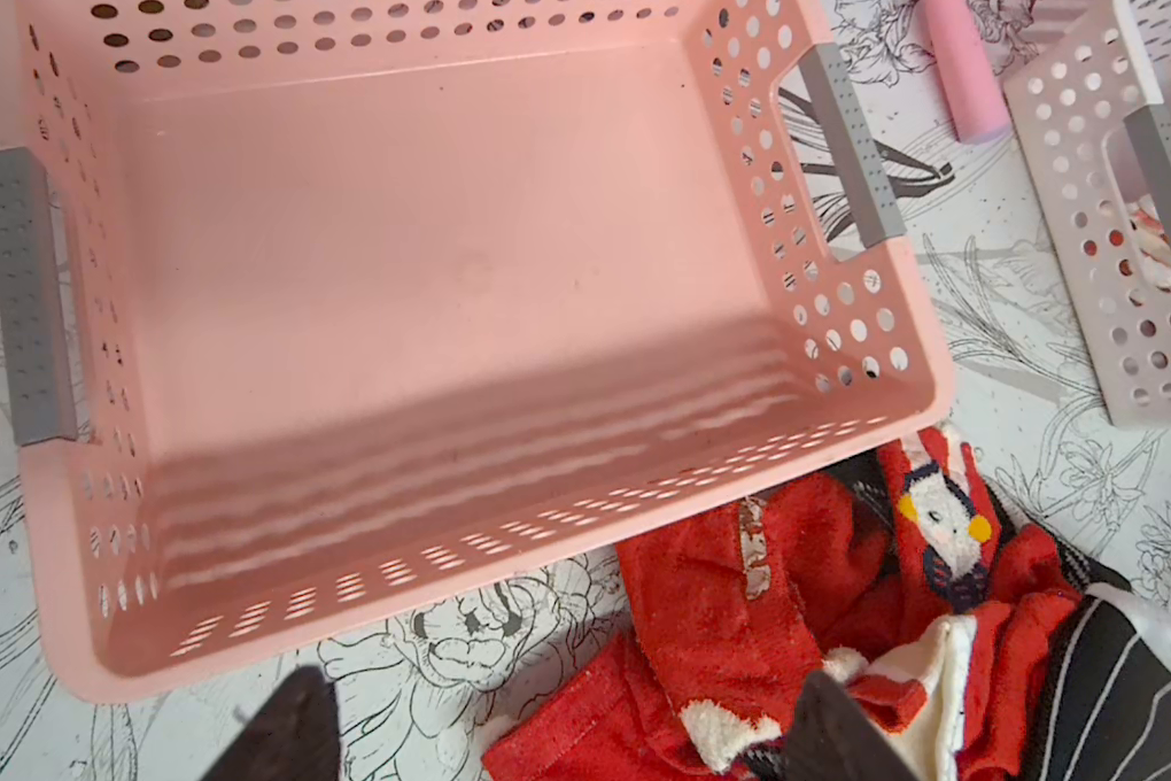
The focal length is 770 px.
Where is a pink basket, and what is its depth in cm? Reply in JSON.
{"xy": [470, 315], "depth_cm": 32.4}
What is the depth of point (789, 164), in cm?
33.7
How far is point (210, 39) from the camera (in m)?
0.295
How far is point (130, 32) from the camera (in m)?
0.278
